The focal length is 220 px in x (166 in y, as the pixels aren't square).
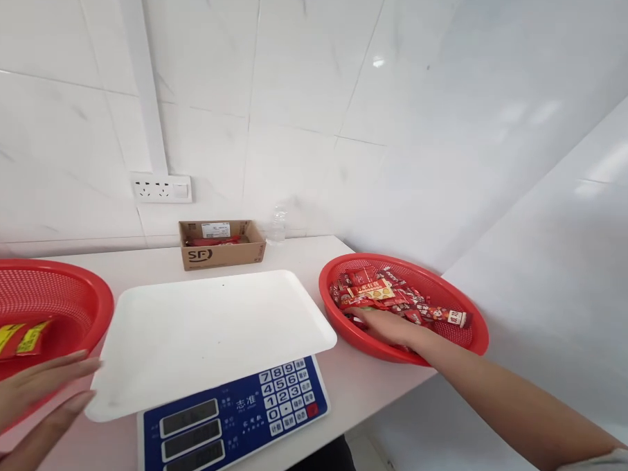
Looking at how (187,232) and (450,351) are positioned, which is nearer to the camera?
(450,351)

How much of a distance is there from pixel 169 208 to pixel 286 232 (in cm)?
35.6

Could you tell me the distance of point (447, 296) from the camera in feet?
1.76

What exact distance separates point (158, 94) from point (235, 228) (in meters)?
0.42

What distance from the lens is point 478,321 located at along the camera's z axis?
1.476 feet

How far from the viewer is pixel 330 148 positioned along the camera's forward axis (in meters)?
0.64

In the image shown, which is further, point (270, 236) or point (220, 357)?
point (270, 236)

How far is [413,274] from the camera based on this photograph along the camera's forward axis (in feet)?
1.95

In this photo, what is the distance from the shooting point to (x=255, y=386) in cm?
28.5

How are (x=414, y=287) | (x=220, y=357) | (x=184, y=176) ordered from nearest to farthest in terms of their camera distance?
(x=220, y=357) → (x=184, y=176) → (x=414, y=287)

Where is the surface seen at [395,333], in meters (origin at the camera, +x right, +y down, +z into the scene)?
(0.132, 0.214, 0.360)

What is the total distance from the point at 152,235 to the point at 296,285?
447mm

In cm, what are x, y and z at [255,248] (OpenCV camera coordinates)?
(-16.0, 4.8, 58.4)

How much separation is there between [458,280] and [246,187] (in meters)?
0.62

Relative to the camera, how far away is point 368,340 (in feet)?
1.18

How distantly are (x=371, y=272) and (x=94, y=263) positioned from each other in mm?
1132

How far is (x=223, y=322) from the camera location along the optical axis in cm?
33.0

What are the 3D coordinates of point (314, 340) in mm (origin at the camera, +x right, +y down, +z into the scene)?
(0, 213, 329)

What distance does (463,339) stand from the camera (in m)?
0.44

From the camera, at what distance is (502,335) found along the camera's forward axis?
46.0 cm

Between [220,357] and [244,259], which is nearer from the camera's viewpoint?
[220,357]

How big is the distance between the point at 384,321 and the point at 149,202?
61.2cm

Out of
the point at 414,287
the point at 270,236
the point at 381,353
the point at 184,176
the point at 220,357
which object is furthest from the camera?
the point at 270,236
